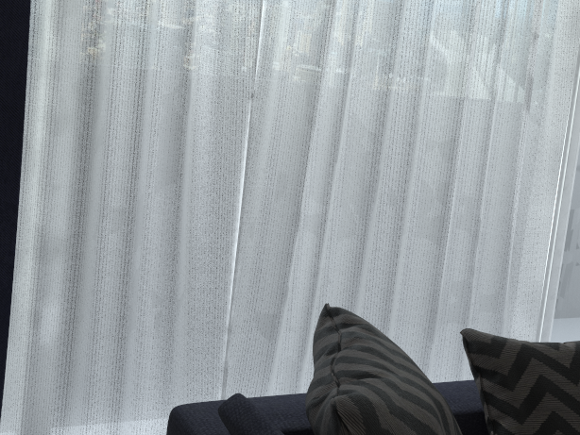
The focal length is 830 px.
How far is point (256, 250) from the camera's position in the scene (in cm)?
232

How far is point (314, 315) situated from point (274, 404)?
0.70 m

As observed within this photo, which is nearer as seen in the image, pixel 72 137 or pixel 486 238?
pixel 72 137

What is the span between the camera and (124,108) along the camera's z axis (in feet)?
6.74

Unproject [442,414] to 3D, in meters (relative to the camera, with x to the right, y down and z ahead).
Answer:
(0.26, 0.34, 1.47)

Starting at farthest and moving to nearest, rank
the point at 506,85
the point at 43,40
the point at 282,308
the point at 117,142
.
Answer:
1. the point at 506,85
2. the point at 282,308
3. the point at 117,142
4. the point at 43,40

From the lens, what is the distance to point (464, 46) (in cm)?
243

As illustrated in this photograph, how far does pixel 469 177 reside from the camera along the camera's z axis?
8.51 feet

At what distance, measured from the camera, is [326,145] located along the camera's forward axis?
7.65 ft

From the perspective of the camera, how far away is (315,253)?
2368mm

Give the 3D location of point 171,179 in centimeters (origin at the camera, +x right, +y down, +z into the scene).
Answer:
(-30, -10, 211)

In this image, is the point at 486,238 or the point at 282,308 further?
the point at 486,238

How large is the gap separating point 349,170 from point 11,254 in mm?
972

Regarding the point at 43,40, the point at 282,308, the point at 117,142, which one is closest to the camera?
the point at 43,40

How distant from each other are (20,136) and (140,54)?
36cm

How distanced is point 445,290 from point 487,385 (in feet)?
2.69

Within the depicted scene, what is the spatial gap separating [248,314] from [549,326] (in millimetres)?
1180

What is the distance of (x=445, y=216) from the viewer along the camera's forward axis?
252 cm

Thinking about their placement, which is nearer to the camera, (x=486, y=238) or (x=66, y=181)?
(x=66, y=181)

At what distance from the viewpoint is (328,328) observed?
5.42 feet

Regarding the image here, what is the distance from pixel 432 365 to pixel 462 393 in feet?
2.41

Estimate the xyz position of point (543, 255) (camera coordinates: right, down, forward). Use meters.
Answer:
(0.82, 0.12, 2.77)

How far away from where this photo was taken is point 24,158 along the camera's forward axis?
1940 mm
